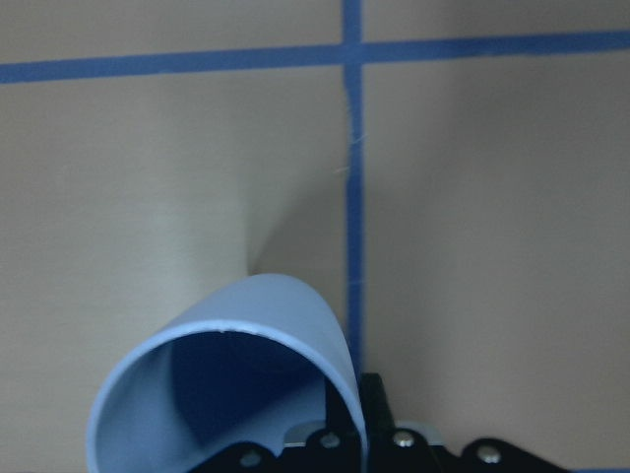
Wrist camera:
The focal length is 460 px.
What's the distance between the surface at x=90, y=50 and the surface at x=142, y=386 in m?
0.174 metres

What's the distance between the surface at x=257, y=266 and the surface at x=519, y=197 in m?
0.143 metres

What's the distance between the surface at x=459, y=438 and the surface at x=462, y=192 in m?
0.143 metres

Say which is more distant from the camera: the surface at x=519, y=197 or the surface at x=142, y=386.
the surface at x=519, y=197

